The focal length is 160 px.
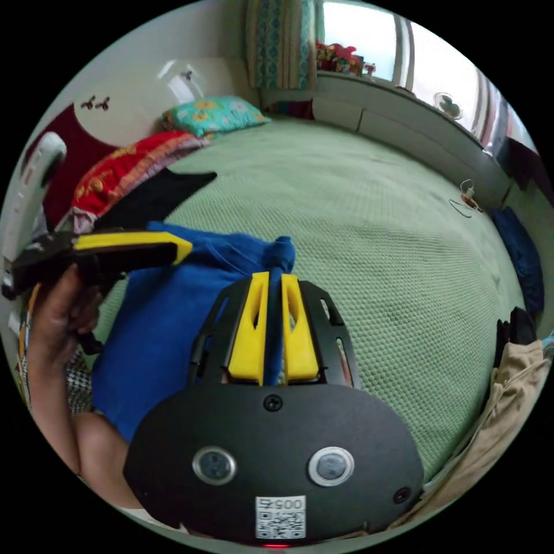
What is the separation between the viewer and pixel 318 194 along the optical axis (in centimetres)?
27.7

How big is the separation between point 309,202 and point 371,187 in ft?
0.641

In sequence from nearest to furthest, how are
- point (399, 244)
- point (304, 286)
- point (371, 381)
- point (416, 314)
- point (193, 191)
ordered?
point (304, 286)
point (371, 381)
point (416, 314)
point (399, 244)
point (193, 191)

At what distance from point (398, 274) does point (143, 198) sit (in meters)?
0.538

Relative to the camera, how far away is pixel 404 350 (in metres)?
0.149

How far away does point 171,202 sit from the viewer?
263mm

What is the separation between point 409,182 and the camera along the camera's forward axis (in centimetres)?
38.6

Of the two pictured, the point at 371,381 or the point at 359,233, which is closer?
the point at 371,381

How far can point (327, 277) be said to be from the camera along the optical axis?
0.641ft

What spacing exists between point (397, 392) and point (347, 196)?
331 millimetres

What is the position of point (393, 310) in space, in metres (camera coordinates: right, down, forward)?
(0.146, 0.038, 0.174)

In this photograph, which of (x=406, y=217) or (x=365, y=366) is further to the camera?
(x=406, y=217)

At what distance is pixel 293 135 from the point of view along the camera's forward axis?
55.1 centimetres

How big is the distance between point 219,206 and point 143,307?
0.666 feet

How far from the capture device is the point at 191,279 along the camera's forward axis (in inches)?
7.16

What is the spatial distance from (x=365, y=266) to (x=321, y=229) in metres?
0.084

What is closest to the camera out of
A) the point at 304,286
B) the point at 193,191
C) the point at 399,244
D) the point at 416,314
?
the point at 304,286

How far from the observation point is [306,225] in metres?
0.235

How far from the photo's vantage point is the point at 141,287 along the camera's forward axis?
168 mm

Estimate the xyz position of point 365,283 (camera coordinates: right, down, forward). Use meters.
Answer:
(0.112, 0.004, 0.192)

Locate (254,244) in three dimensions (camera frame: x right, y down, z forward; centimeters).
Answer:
(-3.1, -4.5, 19.8)

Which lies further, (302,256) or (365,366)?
(302,256)

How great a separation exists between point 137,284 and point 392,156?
1072 mm
